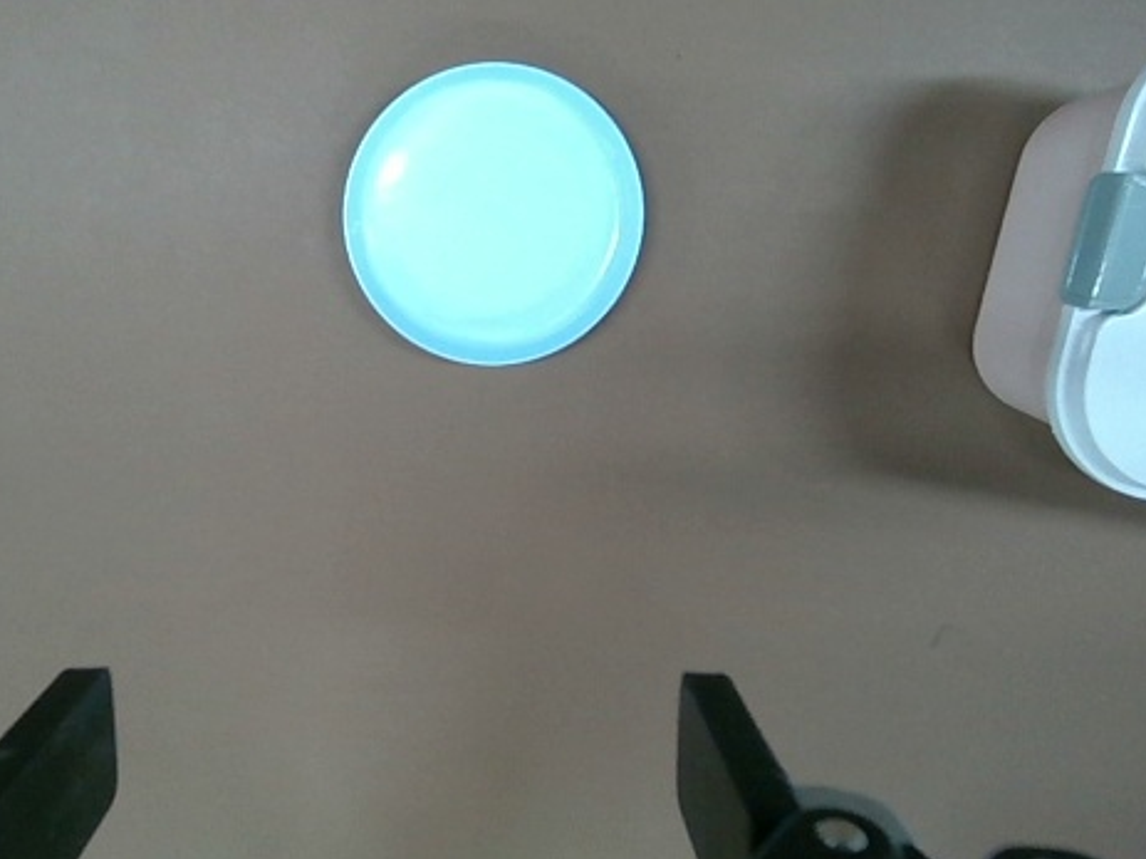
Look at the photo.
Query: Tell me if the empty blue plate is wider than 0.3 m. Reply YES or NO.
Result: NO
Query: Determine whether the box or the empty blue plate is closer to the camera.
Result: The box
